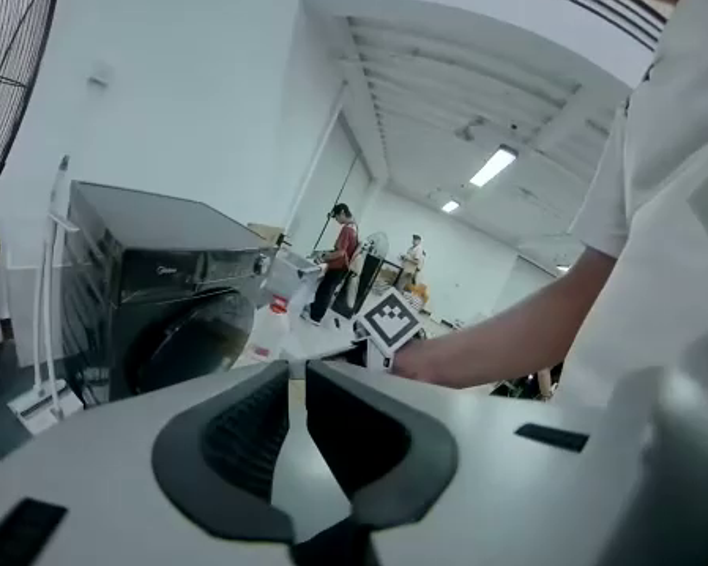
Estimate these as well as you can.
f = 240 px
Find the distance between the spot at (342, 182) and the camera. Tell me briefly.
I'd estimate 3.79 metres.
Say how far the spot at (516, 204) is from the spot at (275, 273). Tell me briefly.
Around 4.21 metres.
The spot at (257, 238) or the spot at (516, 204): which one is nearer the camera? Tell me briefly.
The spot at (257, 238) is the nearer one.
